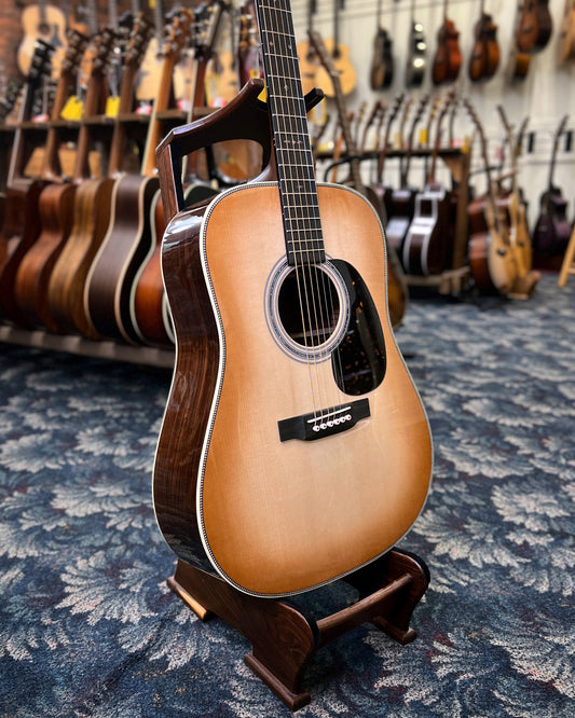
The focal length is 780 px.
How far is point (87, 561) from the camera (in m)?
1.33
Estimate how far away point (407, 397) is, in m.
1.19
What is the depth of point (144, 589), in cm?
127.0
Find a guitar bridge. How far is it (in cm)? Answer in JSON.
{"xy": [324, 422], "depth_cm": 110.7}
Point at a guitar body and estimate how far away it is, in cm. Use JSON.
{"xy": [264, 384], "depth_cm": 107.7}
